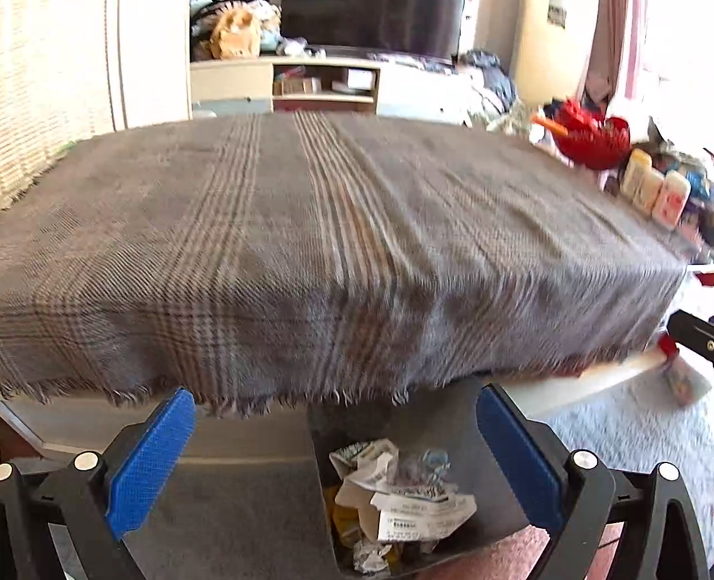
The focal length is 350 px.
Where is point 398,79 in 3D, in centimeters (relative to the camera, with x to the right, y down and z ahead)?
(20.8, -100.1, 143.2)

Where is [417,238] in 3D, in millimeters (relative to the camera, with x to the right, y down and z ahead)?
(49, -41, 276)

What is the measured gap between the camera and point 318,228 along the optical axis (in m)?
0.27

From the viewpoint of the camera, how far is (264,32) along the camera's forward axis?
1377 mm

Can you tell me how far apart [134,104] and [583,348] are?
1024mm

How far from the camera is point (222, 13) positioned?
117.1 cm

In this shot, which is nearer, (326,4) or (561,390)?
(561,390)

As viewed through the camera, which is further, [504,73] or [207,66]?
[504,73]

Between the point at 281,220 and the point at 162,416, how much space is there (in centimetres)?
21.3

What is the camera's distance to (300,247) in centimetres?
24.9

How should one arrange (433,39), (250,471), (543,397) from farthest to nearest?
(433,39)
(543,397)
(250,471)

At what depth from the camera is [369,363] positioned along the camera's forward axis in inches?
11.10

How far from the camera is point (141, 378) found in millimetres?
244

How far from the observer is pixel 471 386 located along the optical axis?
1.193ft

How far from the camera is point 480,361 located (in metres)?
0.33

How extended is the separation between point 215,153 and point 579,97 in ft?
6.85

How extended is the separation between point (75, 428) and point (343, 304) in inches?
18.10

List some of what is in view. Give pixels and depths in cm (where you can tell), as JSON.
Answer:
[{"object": "plaid cloth", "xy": [303, 254], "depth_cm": 24.2}, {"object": "red bowl", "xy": [593, 139], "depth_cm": 55.6}, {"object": "television", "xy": [371, 1], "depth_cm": 142.9}, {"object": "grey bin", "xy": [494, 496]}]
